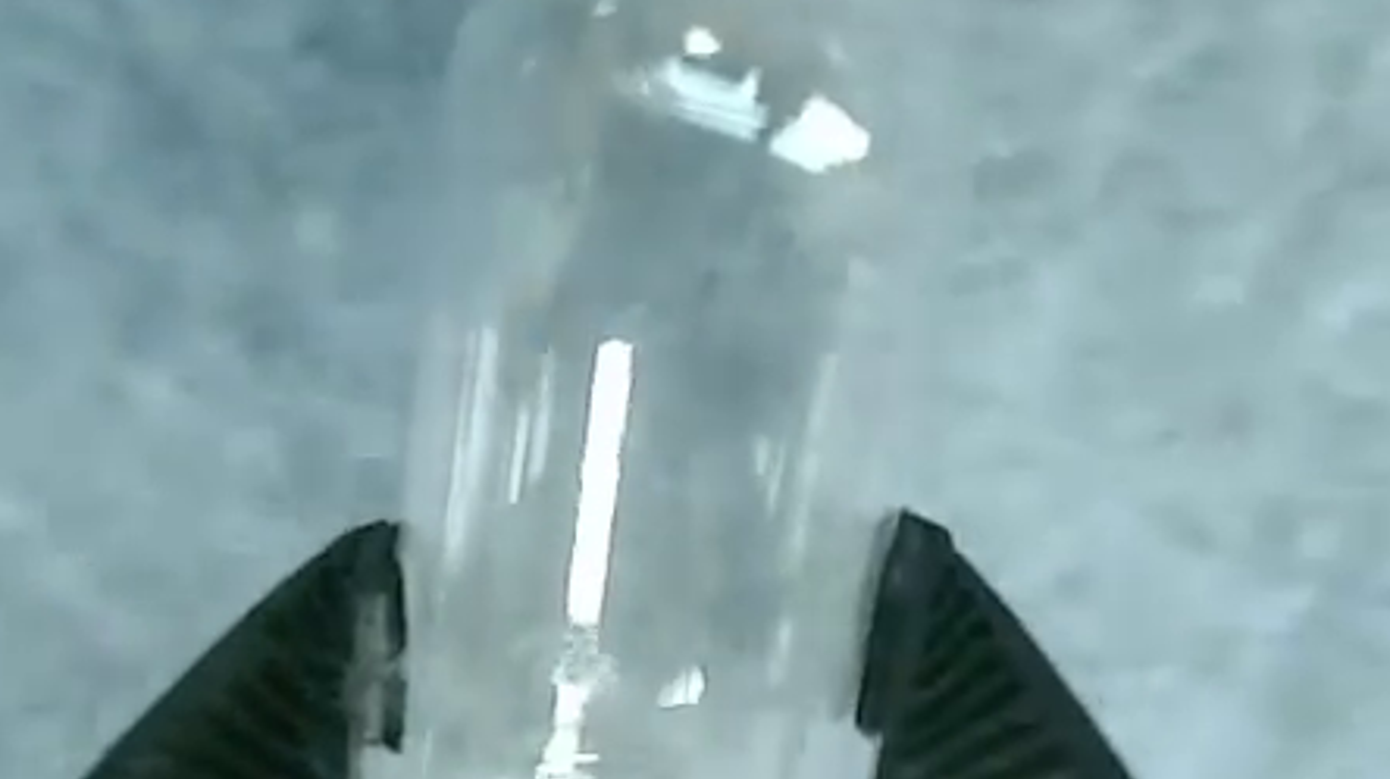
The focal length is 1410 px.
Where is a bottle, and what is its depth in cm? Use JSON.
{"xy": [637, 586], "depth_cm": 13.2}
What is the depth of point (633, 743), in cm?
13.8
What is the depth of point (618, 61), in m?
0.119
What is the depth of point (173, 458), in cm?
13.7
